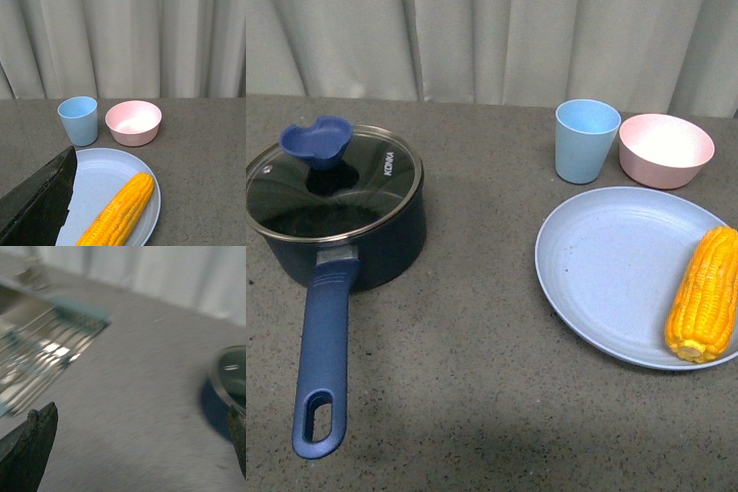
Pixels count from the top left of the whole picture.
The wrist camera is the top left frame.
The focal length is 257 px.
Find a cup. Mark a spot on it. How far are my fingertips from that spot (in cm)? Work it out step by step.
Where the fingertips would meet: pixel (176, 152), depth ≈ 10.0 cm
Cup: pixel (77, 121), depth ≈ 50.0 cm
Forward = object depth - fingertip depth = 50.0 - 10.0 = 40.0 cm
Right of the fingertips ≈ -16.1 cm
Down from the fingertips ≈ 2.9 cm
Distance = √(forward² + right² + down²) = √(40.0² + (-16.1)² + 2.9²) = 43.2 cm
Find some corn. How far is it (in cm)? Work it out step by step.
Position in the image: (119, 211)
Opposite edges: (107, 206), (133, 227)
Apparent size = √((133 - 107)² + (227 - 206)²) = 33 px
Real size ≈ 4.6 cm
Distance from the camera = focal length · real size / apparent size = 257 · 4.6 / 33 = 35.8 cm
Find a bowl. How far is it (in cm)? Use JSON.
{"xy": [133, 122], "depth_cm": 60.7}
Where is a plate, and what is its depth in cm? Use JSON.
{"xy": [95, 176], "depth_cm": 45.9}
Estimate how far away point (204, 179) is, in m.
0.46
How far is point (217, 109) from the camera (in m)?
0.66
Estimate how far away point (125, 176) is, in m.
0.45
